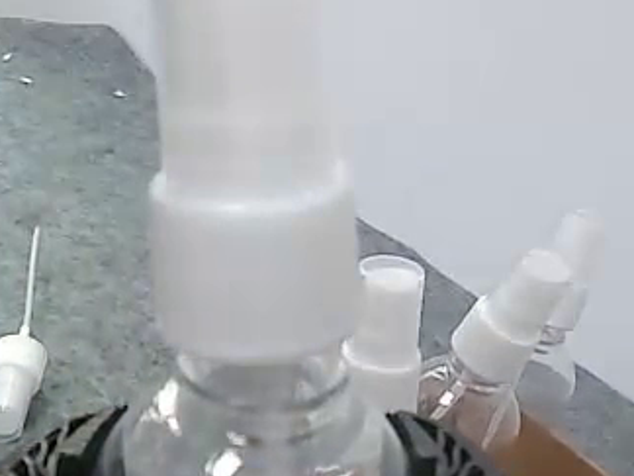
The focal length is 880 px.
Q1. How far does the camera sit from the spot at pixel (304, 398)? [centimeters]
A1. ~10.3 centimeters

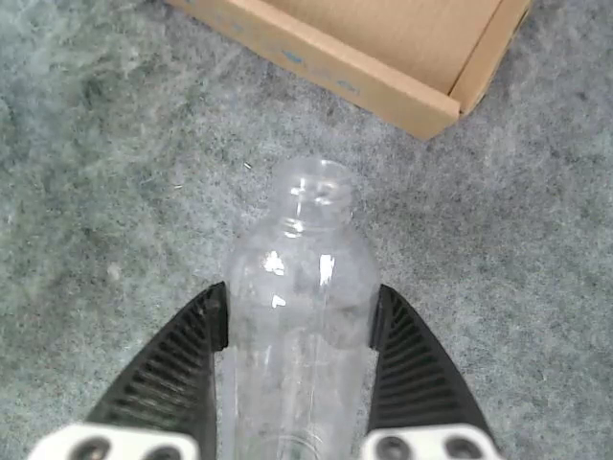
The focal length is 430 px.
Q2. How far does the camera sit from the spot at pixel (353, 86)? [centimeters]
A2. ~16.3 centimeters

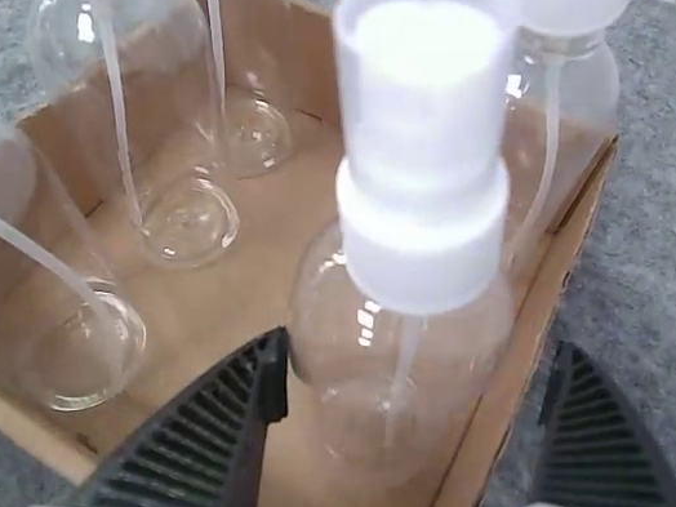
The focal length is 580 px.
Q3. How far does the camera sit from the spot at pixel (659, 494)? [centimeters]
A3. ~8.1 centimeters

